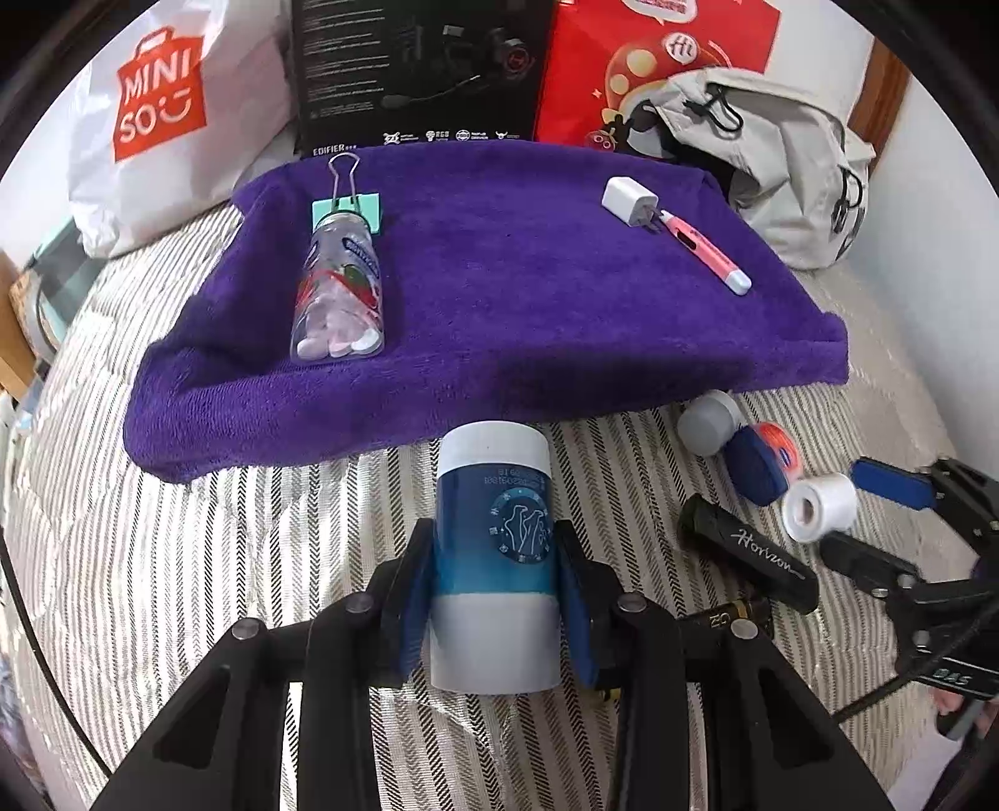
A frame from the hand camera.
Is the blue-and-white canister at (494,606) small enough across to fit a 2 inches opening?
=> Yes
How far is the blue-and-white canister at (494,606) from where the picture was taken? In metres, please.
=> Maybe 0.086 metres.
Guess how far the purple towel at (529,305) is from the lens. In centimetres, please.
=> Around 17.6 centimetres.
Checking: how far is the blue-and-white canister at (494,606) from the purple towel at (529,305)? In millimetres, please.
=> About 137 millimetres apart.
